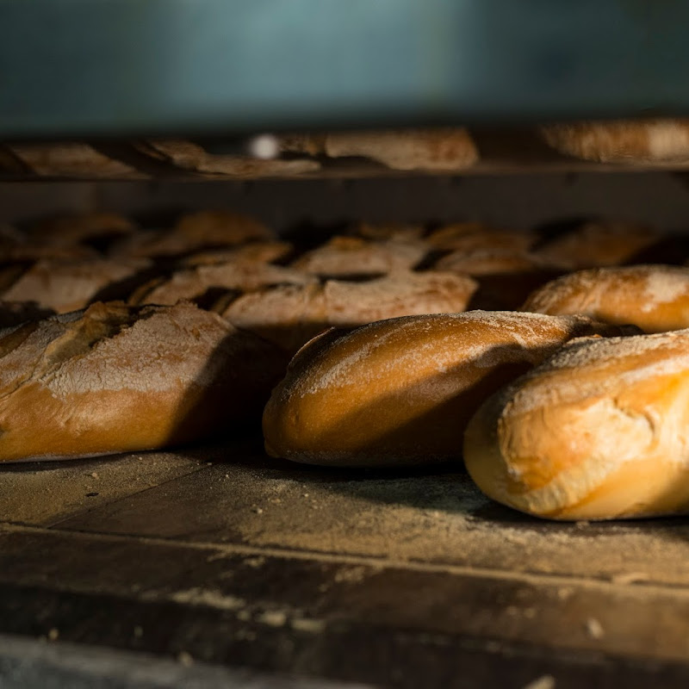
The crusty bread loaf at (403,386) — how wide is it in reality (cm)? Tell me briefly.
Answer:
9.7cm, roughly.
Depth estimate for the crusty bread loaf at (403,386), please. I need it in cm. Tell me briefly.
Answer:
Roughly 94.5cm.
